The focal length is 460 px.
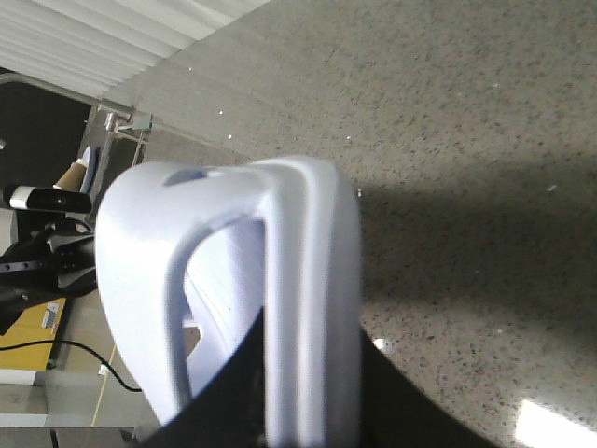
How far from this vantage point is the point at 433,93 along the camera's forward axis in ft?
1.309

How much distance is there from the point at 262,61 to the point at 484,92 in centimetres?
43.8

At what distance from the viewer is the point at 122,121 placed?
1.475 m

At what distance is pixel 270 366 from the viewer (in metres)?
0.083

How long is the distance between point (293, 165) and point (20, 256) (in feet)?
1.321

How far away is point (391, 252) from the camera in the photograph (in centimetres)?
39.1

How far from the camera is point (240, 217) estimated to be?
110 millimetres

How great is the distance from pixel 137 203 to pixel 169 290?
0.031 m

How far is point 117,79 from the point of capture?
153.6 centimetres

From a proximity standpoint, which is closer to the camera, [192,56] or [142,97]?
[192,56]

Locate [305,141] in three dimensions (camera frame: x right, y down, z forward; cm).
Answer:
(1.2, -8.7, 55.4)

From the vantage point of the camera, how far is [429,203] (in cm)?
37.0

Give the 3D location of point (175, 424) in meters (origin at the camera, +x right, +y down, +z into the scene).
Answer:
(-0.017, 0.030, 0.067)

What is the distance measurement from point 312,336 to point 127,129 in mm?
1497

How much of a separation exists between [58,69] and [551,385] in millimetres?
1649

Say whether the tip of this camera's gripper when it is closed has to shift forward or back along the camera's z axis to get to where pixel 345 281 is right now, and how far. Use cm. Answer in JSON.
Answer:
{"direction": "back", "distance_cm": 1.8}

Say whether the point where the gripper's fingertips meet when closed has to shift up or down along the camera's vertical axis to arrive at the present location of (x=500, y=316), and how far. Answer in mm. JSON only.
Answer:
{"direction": "down", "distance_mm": 35}

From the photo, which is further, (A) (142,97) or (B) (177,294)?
(A) (142,97)

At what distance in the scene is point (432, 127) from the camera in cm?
39.0

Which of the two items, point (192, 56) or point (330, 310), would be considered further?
point (192, 56)

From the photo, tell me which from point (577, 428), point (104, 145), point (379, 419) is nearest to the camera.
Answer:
point (379, 419)

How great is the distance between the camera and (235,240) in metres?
0.145

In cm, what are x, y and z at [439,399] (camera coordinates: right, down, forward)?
(9.9, 12.8, 31.8)

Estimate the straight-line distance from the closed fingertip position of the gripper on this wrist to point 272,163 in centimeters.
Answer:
5.0

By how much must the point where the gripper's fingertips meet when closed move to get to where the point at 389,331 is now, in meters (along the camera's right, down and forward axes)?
(0.073, 0.063, 0.254)

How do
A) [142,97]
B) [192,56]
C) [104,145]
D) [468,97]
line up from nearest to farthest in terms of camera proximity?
[468,97], [192,56], [142,97], [104,145]

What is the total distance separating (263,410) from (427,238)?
1.024 feet
